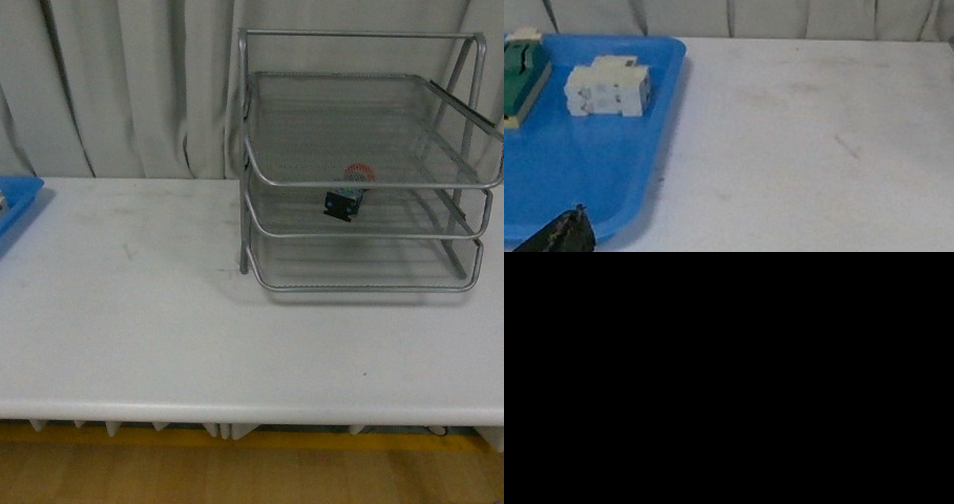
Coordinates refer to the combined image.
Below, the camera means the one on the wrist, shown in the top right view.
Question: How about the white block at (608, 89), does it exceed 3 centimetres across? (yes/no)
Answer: Yes.

